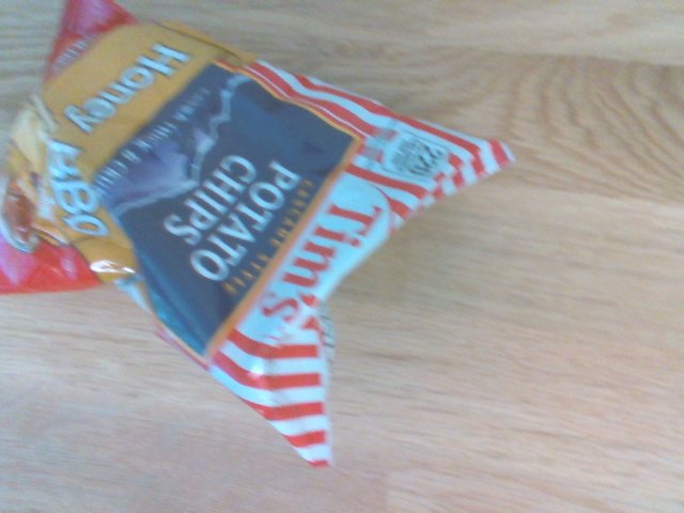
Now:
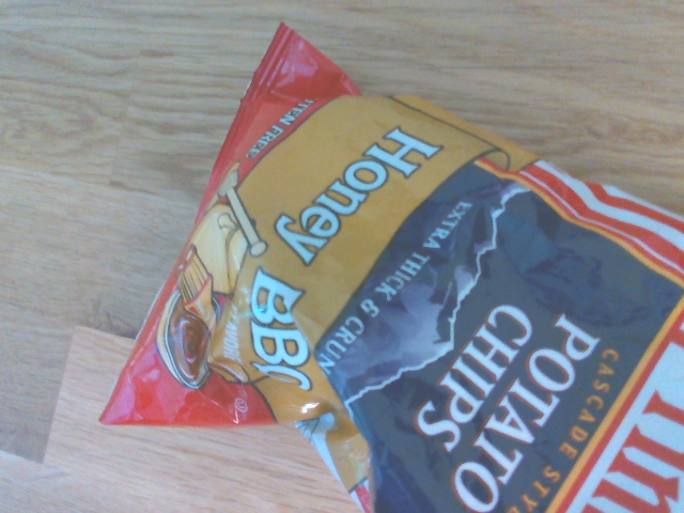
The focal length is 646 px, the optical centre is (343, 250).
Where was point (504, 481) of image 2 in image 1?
[230, 262]
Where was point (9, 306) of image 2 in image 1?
out of view
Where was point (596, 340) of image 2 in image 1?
[298, 176]
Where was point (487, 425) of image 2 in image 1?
[219, 230]
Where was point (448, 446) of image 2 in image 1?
[188, 241]
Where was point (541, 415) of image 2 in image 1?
[257, 222]
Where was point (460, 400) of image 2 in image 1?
[198, 214]
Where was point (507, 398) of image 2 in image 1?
[233, 213]
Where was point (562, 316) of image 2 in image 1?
[275, 162]
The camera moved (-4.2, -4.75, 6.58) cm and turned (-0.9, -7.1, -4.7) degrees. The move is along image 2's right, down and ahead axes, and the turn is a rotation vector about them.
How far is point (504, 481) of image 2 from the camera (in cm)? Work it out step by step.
Same point in image 1: (230, 262)
Lens distortion: small
Without the rotation = (230, 262) rotated by (0.9, 7.1, 4.7) degrees = (311, 246)
Parallax in y = 246 - 481 = -235 px
Pixels from centre = 246 - 250 = -4 px
Depth = (focal length · move down - pixels from centre · move ahead) / parallax = (646 · (-4.75) - (-4) · 6.58) / (-235) = (-3068.5 - (-26.32)) / (-235) = -3042.18 / (-235) = 12.9 cm
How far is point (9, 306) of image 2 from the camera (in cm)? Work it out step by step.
Same point in image 1: out of view, so can't triangulate
Estimated depth ≈ 23.5 cm
